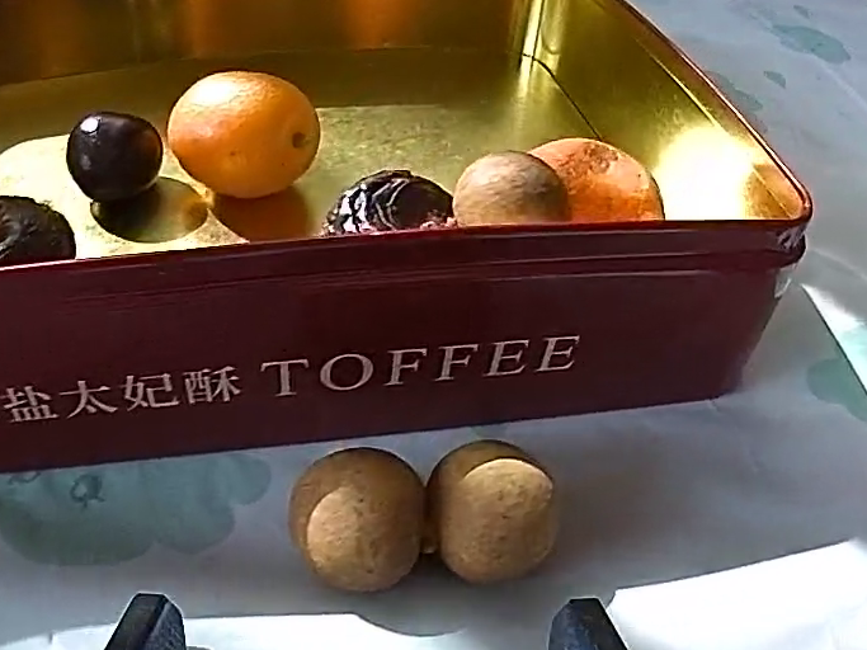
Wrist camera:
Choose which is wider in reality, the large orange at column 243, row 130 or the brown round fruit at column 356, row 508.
The large orange

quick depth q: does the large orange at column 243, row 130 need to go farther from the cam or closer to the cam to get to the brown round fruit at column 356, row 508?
Closer

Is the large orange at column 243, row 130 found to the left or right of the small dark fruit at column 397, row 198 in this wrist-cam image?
Left

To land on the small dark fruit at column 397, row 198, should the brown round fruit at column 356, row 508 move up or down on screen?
Up

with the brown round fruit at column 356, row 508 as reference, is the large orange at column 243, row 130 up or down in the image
Up

